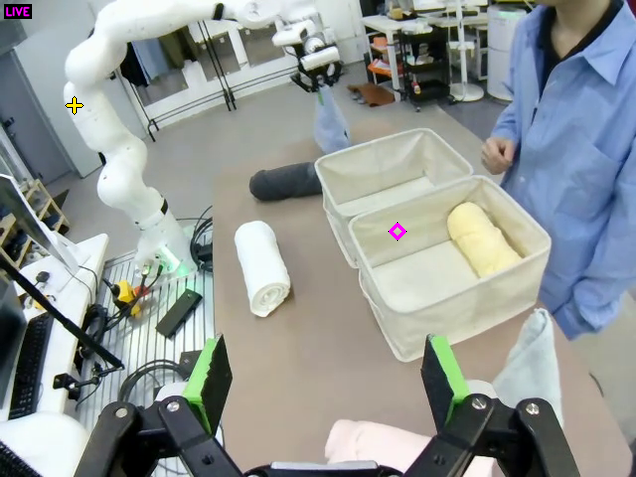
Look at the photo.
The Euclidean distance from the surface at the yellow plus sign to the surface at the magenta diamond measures 0.80 meters.
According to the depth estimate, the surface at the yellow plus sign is 0.68 meters from the camera.
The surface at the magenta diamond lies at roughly 0.66 meters from the camera.
